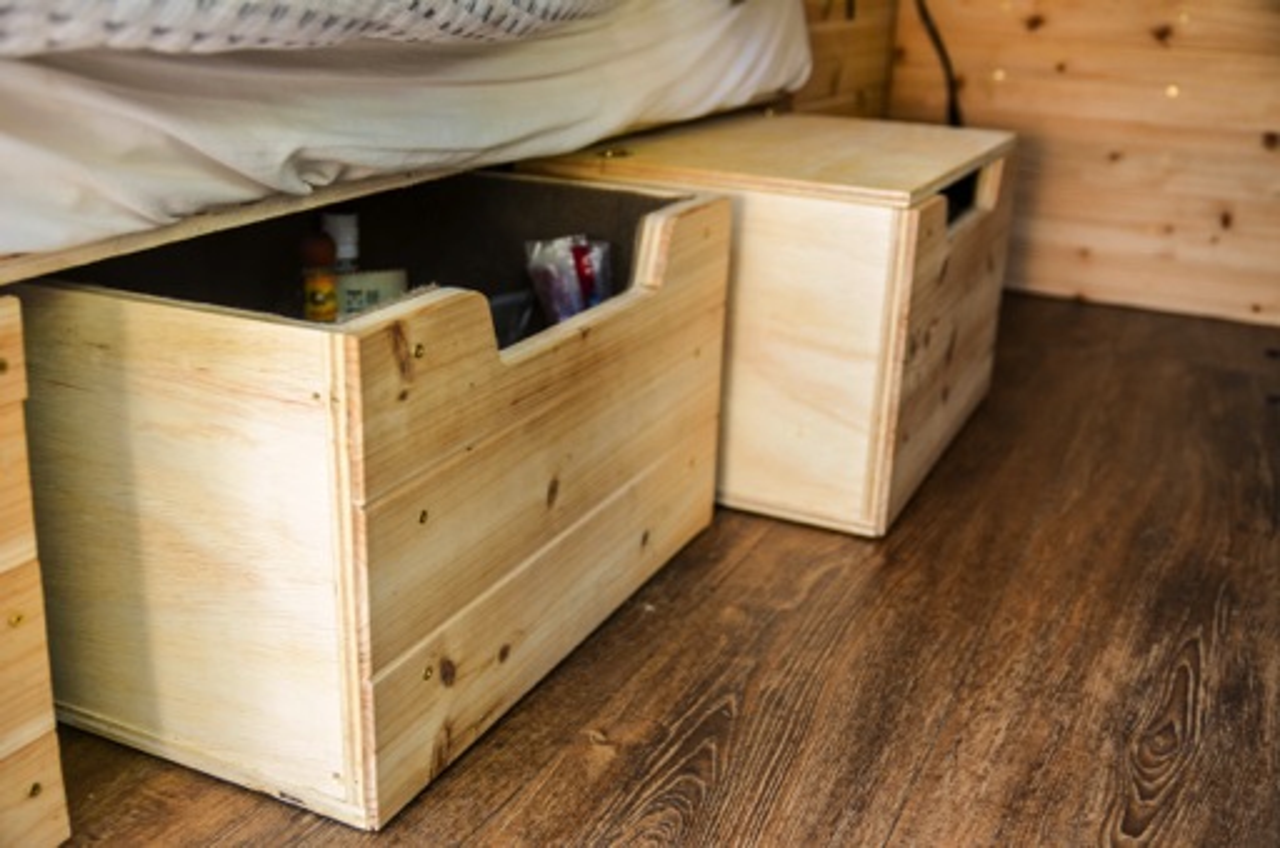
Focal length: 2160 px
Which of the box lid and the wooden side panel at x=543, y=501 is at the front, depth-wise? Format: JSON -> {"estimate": "wooden side panel"}
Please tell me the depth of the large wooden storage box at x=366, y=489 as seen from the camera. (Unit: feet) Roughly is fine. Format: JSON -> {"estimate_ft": 5}
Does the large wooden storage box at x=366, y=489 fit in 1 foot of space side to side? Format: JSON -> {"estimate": false}
